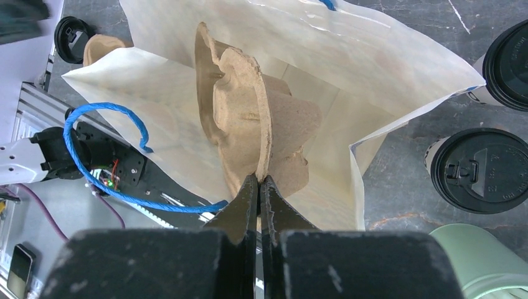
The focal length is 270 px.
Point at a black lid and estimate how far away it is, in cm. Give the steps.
Pixel: (479, 165)
Opposite edges: (479, 128), (479, 213)
Span in the image = 213 - 128 = 85 px
Physical span ~ 8.6 cm
Depth = focal length * physical span / span in the image = 270 * 8.6 / 85 = 27.3 cm
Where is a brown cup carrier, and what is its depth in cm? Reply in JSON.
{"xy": [235, 91], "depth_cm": 19.1}
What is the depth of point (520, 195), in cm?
26.1
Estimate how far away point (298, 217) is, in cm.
8.7
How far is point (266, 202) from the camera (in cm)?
10.1
